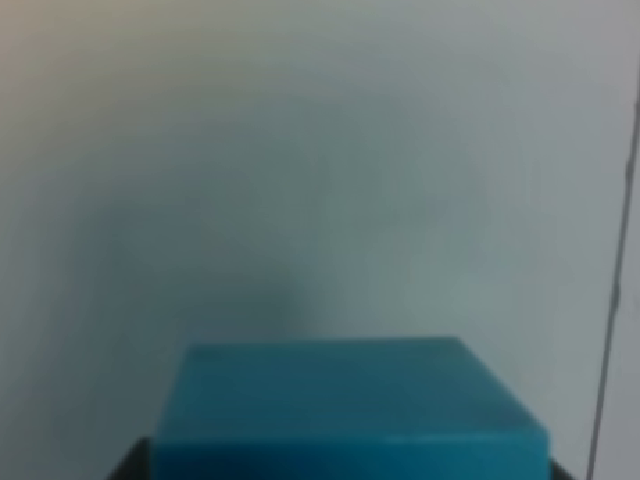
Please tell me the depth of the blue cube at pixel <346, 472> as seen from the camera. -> ~0.105 meters
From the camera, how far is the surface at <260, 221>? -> ~0.208 meters
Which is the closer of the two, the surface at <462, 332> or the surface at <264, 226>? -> the surface at <264, 226>
